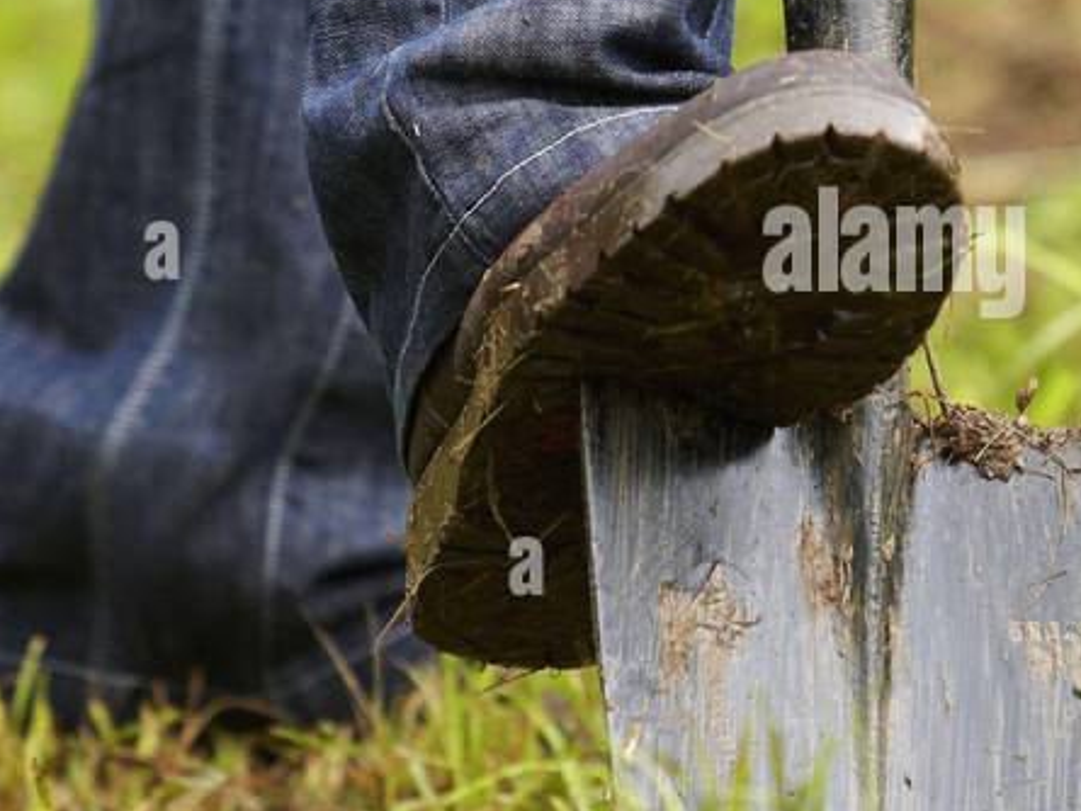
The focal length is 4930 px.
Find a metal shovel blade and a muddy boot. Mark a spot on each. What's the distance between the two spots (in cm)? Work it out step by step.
Metal shovel blade: pixel (895, 671), depth ≈ 153.7 cm
Muddy boot: pixel (671, 307), depth ≈ 142.8 cm
Offset in the image plane ≈ 13.0 cm
Depth offset = 153.7 - 142.8 = 10.9 cm
Straight-line distance = √(offset in the image plane² + depth offset²) = √(13.0² + 10.9²) = 17.0 cm
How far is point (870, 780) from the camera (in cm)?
151.6
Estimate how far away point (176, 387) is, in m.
1.845
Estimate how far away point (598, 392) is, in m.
1.481
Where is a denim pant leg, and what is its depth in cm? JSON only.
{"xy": [180, 256], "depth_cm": 185.6}
